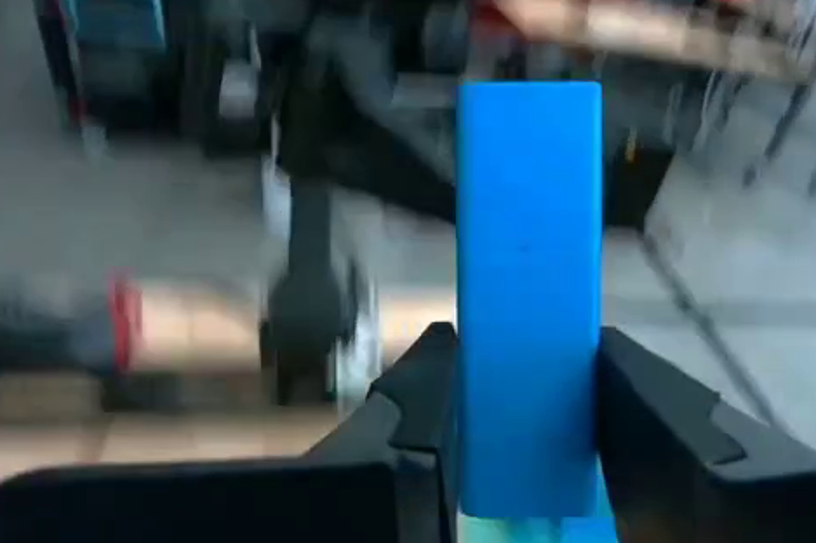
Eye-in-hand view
I'm curious how wide the upright blue block near column 528, row 288 is. (in centimetres)

2.3

how long is the upright blue block near column 528, row 288 actually, not in the image
(in centimetres)

7.1

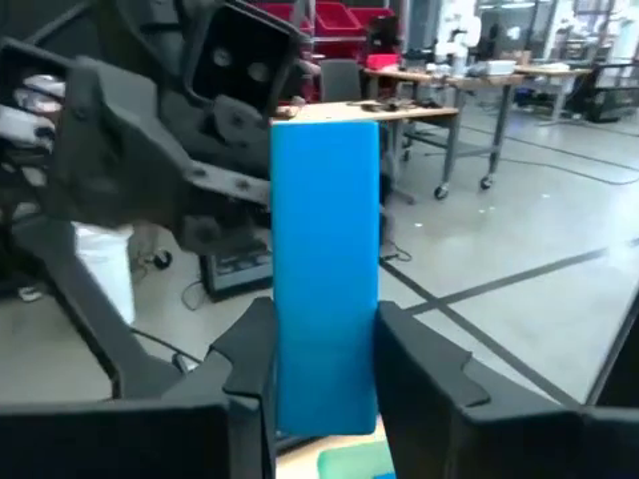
I'm curious how wide the blue block near column 325, row 253 is. (in centimetres)

2.2

how long is the blue block near column 325, row 253 actually, not in the image
(in centimetres)

6.9

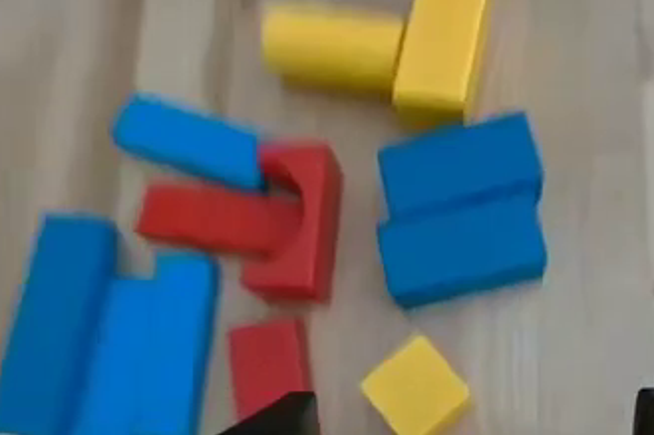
I'm curious how wide the small yellow cube near column 416, row 388 is. (in centimetres)

3.0

